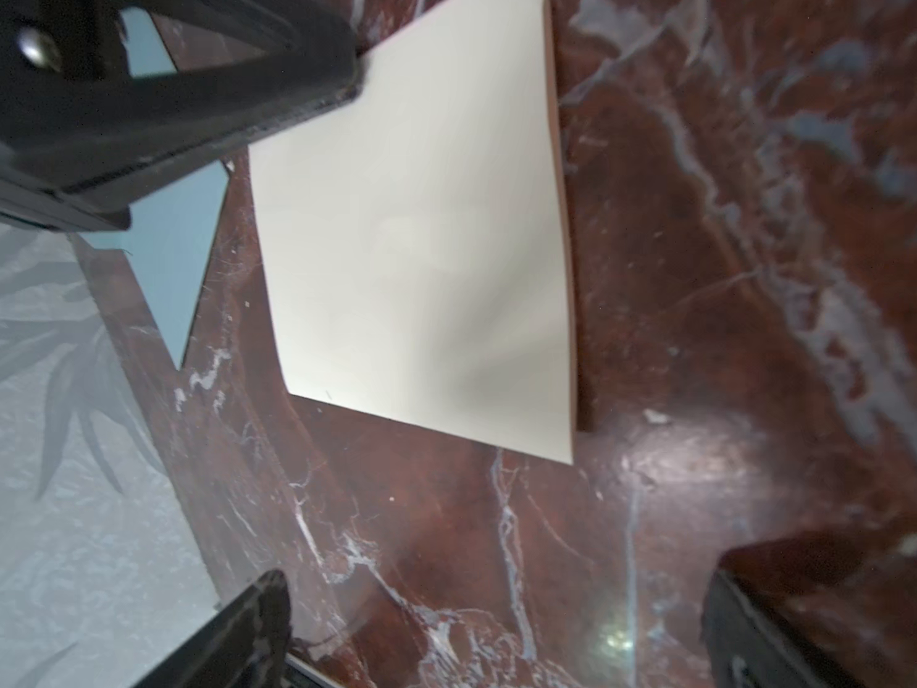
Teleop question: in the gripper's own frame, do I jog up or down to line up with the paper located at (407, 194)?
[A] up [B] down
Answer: A
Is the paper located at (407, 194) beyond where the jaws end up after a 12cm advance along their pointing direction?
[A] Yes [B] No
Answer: B
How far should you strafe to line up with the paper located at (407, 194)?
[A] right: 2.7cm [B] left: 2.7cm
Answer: B
